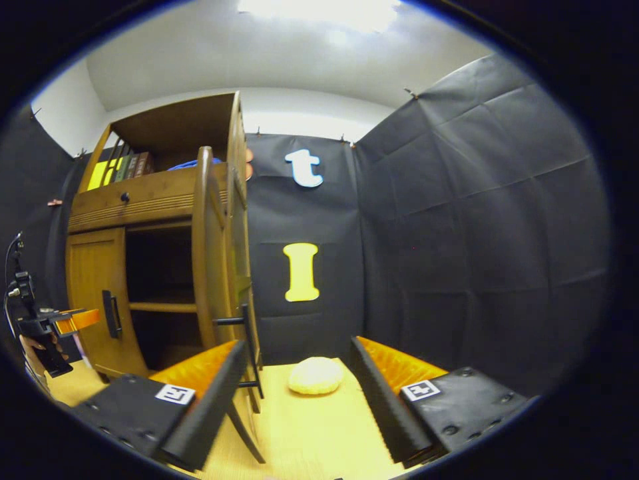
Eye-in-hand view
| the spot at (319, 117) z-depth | 166 cm |
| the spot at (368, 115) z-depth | 185 cm |
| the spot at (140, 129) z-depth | 54 cm |
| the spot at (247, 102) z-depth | 154 cm |
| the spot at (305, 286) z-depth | 102 cm |
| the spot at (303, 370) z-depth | 52 cm |
